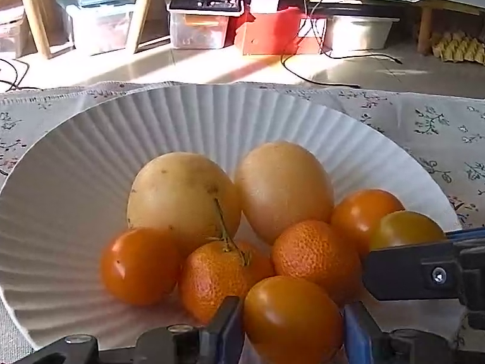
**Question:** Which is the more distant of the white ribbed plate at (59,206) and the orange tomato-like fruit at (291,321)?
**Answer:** The white ribbed plate is further away.

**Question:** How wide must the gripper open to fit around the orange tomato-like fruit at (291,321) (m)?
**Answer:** About 0.027 m.

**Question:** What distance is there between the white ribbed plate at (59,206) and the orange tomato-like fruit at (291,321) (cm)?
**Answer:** Somewhere around 9.5 cm.

